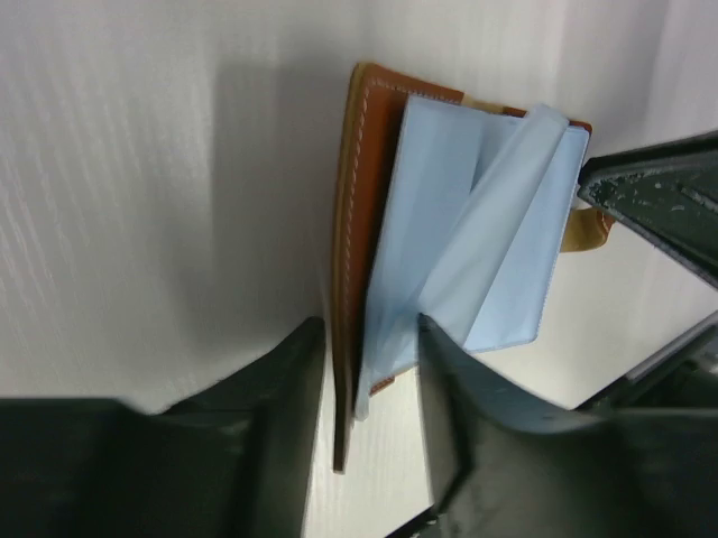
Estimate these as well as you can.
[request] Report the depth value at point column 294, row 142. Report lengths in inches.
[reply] 4.9 in
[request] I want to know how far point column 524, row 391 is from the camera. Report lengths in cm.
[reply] 8.4 cm
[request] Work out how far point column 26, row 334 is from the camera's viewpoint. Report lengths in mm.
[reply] 102 mm
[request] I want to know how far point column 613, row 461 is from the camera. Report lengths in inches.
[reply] 1.3 in
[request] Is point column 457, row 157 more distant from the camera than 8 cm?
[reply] yes
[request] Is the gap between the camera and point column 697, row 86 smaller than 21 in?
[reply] yes
